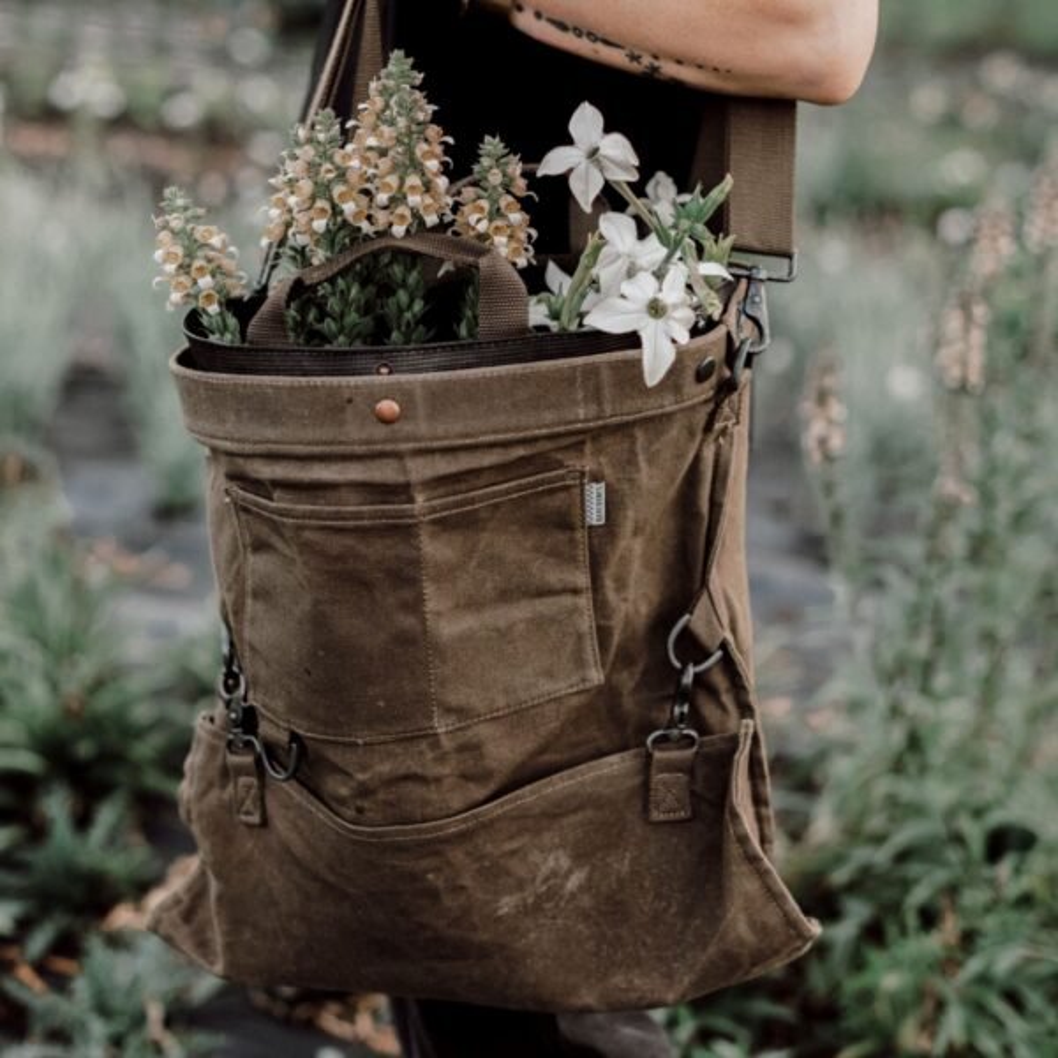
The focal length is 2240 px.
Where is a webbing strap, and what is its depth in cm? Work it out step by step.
Location: (752, 168)
Endpoints: (737, 97), (767, 253)
Span in the image = sqrt((767 - 737)^2 + (253 - 97)^2) = 159 px
Actual span: about 9.6 cm
Depth = focal length * actual span / span in the image = 2240 * 9.6 / 159 = 135.2 cm
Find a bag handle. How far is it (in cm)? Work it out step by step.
Location: (427, 245)
Endpoints: (268, 295), (519, 277)
Span in the image = sqrt((519 - 268)^2 + (295 - 277)^2) = 252 px
Actual span: about 14.2 cm
Depth = focal length * actual span / span in the image = 2240 * 14.2 / 252 = 126.2 cm
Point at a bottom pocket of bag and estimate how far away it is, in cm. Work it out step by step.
Location: (492, 893)
Endpoints: (154, 914), (783, 893)
Span in the image = sqrt((783 - 154)^2 + (914 - 893)^2) = 629 px
Actual span: about 39.1 cm
Depth = focal length * actual span / span in the image = 2240 * 39.1 / 629 = 139.2 cm
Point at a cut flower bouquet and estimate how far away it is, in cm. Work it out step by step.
Location: (489, 205)
Endpoints: (156, 226), (732, 242)
Span in the image = sqrt((732 - 156)^2 + (242 - 226)^2) = 576 px
Actual span: about 33.3 cm
Depth = focal length * actual span / span in the image = 2240 * 33.3 / 576 = 129.5 cm
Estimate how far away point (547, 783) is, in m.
1.362
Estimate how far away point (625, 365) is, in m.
1.288
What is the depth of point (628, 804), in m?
1.393
